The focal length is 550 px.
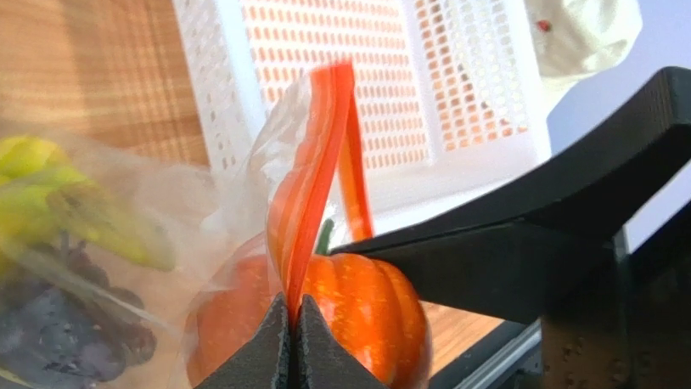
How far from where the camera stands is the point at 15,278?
0.811 feet

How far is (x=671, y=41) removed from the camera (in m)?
0.72

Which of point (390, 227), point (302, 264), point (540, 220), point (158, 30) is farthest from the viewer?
point (158, 30)

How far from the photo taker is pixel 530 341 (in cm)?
66.1

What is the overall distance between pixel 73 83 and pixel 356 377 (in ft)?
0.97

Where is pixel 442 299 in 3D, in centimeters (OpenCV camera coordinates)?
(3.4, 3.7, 19.5)

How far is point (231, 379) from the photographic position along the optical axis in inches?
3.41

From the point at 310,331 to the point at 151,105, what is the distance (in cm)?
28.2

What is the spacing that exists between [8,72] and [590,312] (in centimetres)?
30.4

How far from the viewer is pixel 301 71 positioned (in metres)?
0.46

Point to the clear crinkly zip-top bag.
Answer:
[166, 201]

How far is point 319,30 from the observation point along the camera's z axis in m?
0.48

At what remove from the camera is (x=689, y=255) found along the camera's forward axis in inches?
5.26

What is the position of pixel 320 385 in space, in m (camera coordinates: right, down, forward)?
(-0.004, 0.030, 0.086)

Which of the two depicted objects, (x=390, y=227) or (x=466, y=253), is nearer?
(x=466, y=253)

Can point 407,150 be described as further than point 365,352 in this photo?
Yes

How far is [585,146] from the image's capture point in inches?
5.94

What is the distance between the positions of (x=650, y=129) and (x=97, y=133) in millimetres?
291
